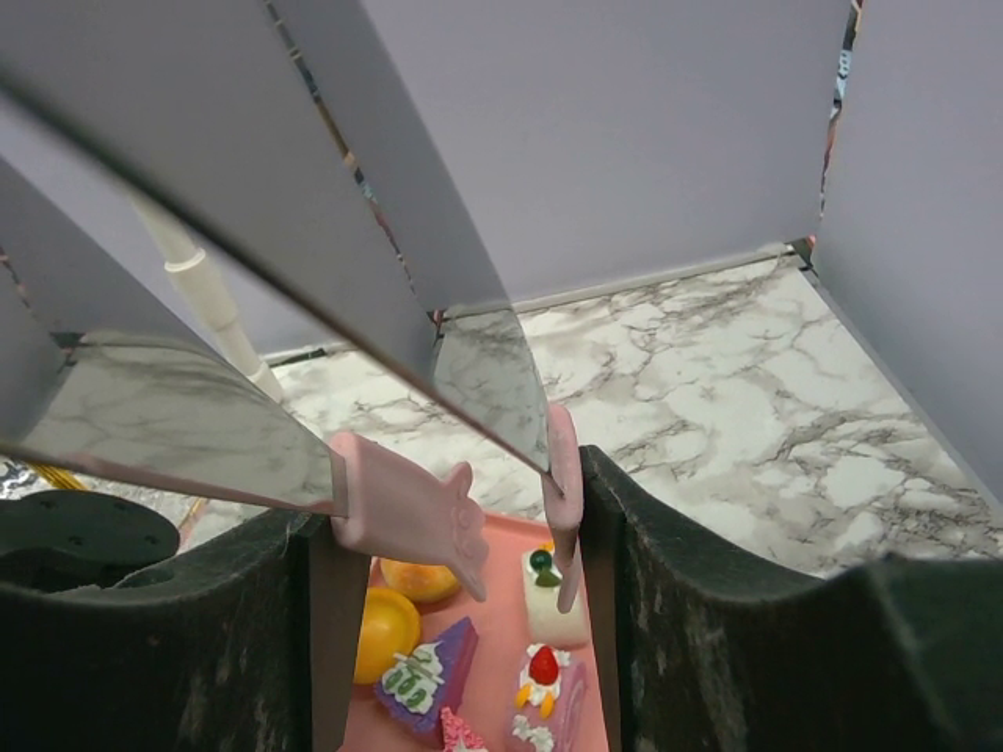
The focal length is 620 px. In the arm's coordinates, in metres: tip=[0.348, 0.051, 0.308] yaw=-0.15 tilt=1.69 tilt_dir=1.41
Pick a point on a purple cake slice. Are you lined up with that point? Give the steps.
Purple cake slice: at (427, 680)
Spot straight below the gripper: below the picture
Gap right in the picture ≈ -0.088 m
Gap up in the picture ≈ 0.048 m
Picture right, in the arm's axes = (cos(yaw), sin(yaw)) = (cos(-0.15), sin(-0.15)) = (0.989, -0.149)
Picture up, in the arm's axes = (-sin(yaw), cos(yaw)) = (0.149, 0.989)
Move = gap right × picture right + gap up × picture up = -0.088 × (0.989, -0.149) + 0.048 × (0.149, 0.989) = (-0.080, 0.061) m
Goal = tip + move = (0.348, 0.051) + (-0.080, 0.061) = (0.268, 0.112) m
Distance to move = √((-0.080)² + 0.061²) = 0.101 m
Lined up (within 0.02 m)? 0.101 ≥ 0.02, so no
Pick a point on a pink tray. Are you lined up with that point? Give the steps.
Pink tray: at (499, 619)
Spot straight below the gripper: below the picture
Gap right in the picture ≈ -0.051 m
Gap up in the picture ≈ 0.099 m
Picture right, in the arm's axes = (cos(yaw), sin(yaw)) = (cos(-0.15), sin(-0.15)) = (0.989, -0.149)
Picture up, in the arm's axes = (-sin(yaw), cos(yaw)) = (0.149, 0.989)
Move = gap right × picture right + gap up × picture up = -0.051 × (0.989, -0.149) + 0.099 × (0.149, 0.989) = (-0.036, 0.106) m
Goal = tip + move = (0.348, 0.051) + (-0.036, 0.106) = (0.312, 0.157) m
Distance to move = √((-0.036)² + 0.106²) = 0.112 m
Lined up (within 0.02 m)? 0.112 ≥ 0.02, so no
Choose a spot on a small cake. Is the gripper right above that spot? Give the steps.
Small cake: at (561, 630)
Spot straight below the gripper: below the picture
Gap right in the picture ≈ -0.006 m
Gap up in the picture ≈ 0.073 m
Picture right, in the arm's axes = (cos(yaw), sin(yaw)) = (cos(-0.15), sin(-0.15)) = (0.989, -0.149)
Picture up, in the arm's axes = (-sin(yaw), cos(yaw)) = (0.149, 0.989)
Move = gap right × picture right + gap up × picture up = -0.006 × (0.989, -0.149) + 0.073 × (0.149, 0.989) = (0.005, 0.073) m
Goal = tip + move = (0.348, 0.051) + (0.005, 0.073) = (0.353, 0.124) m
Distance to move = √(0.005² + 0.073²) = 0.073 m
Lined up (within 0.02 m)? 0.073 ≥ 0.02, so no
